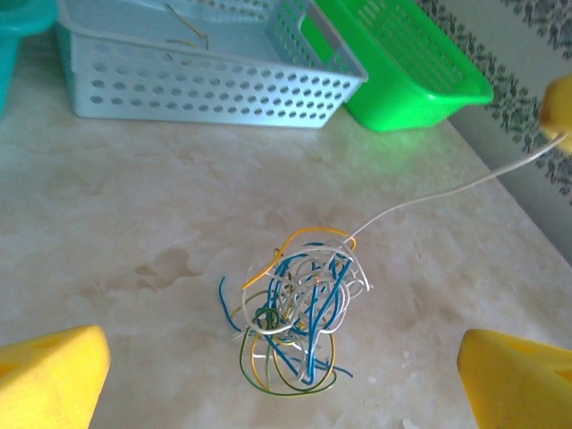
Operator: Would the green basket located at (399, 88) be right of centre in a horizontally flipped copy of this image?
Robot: no
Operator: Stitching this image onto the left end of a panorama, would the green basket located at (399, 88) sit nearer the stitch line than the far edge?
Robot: yes
